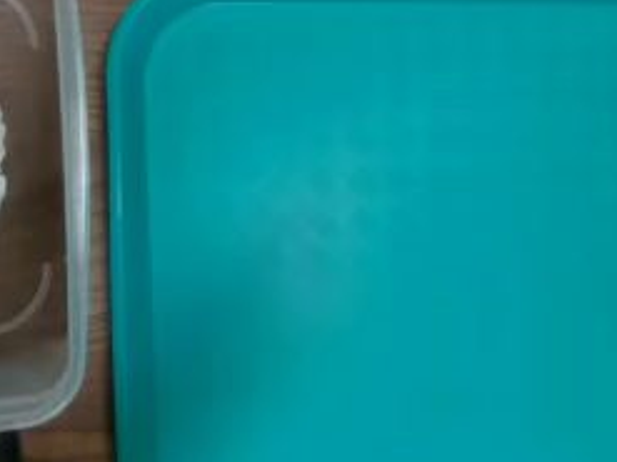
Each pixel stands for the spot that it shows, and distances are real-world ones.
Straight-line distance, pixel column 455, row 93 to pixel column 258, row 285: 0.122 metres.
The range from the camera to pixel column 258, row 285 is 0.347 metres.
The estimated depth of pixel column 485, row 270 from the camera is 0.366 metres.
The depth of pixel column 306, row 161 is 0.352 metres.
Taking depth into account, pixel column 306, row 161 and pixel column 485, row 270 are 0.094 metres apart.
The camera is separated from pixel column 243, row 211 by 0.347 metres.
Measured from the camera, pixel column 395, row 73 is 0.360 metres away.
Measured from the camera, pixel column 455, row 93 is 0.365 metres away.
